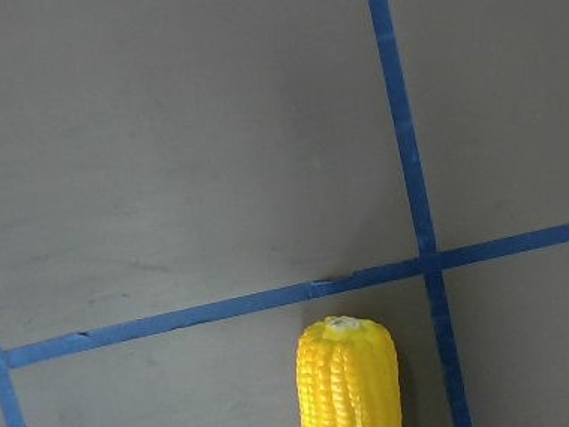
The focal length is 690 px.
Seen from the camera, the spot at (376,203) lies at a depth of 37 centimeters.
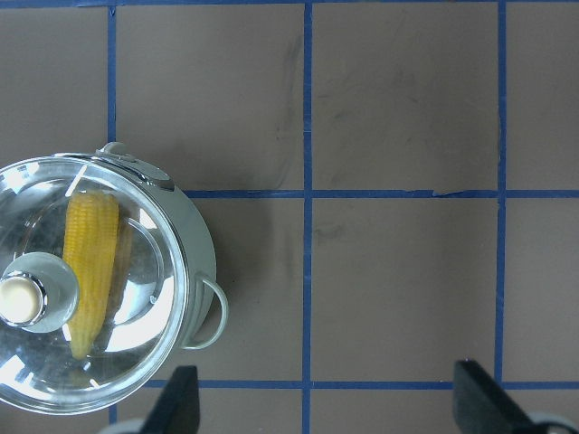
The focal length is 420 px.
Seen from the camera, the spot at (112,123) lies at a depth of 52 centimeters.
